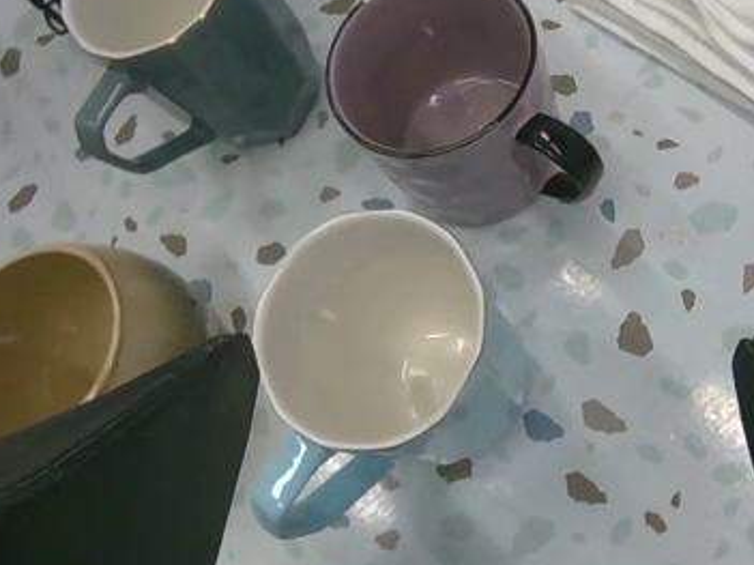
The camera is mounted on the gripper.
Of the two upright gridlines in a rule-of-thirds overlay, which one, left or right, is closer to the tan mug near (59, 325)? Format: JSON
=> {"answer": "left"}
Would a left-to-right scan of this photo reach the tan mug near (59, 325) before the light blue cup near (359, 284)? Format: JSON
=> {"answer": "yes"}
